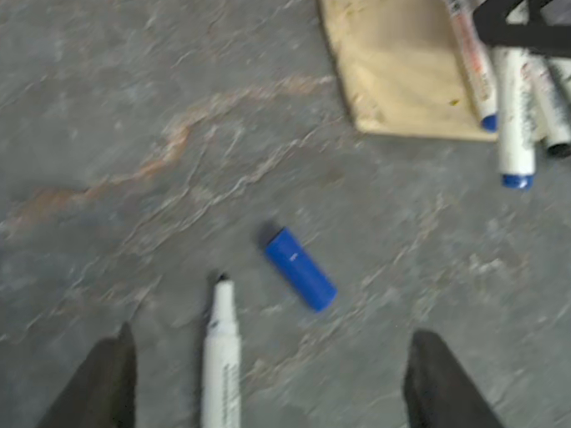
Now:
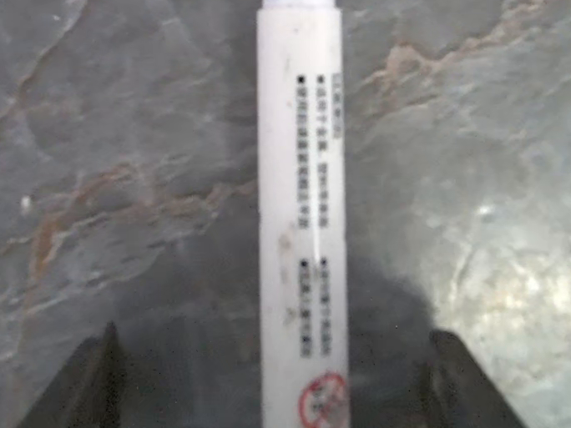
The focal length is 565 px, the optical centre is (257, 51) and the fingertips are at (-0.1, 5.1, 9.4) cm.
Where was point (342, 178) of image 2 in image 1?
[239, 416]
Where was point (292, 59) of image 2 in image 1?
[221, 358]
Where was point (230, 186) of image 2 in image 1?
out of view
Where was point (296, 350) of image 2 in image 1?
out of view
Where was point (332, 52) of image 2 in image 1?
[236, 356]
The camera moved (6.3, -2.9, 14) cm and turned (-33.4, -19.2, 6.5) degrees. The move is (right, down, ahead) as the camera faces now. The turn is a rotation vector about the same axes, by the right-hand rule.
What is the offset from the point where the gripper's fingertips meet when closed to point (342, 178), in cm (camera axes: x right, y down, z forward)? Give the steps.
Match in image 1: (239, 416)
Lens distortion: small, but non-square pixels can throw off triangulation
Depth ≈ 9.1 cm
Right of the camera = (x - centre x) * depth / focal length = (342 - 257) * 9.1 / 565 = 1.4 cm
Down from the camera = (y - centre y) * depth / focal length = (178 - 51) * 9.1 / 565 = 2.0 cm
From the fingertips = (right, down, depth) - fingertips = (1.4, 2.0, 9.1) - (-0.1, 5.1, 9.4) = (1.5, -3.1, -0.3) cm
Would closing now pinch that exact spot? no
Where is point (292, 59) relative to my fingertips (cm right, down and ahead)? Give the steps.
Match in image 1: (221, 358)
Lens distortion: small
Corrected for the turn = (221, 358) rotated by (33.4, 19.2, -6.5) degrees = (426, -4)
Disparity in x = 426 - 292 = 134 px
Pixels from centre = 426 - 257 = 169 px
Depth = (focal length * move right - pixels from centre * move ahead) / disparity = (565 * 6.3 - 169 * 14) / 134 = (3559.5 - 2366) / 134 = 1193.5 / 134 = 8.9 cm
Right of the camera = (x - centre x) * depth / focal length = (292 - 257) * 8.9 / 565 = 0.6 cm
Down from the camera = (y - centre y) * depth / focal length = (59 - 51) * 8.9 / 565 = 0.1 cm
From the fingertips = (right, down, depth) - fingertips = (0.6, 0.1, 8.9) - (-0.1, 5.1, 9.4) = (0.7, -5.0, -0.5) cm
Would closing now pinch that exact spot? no
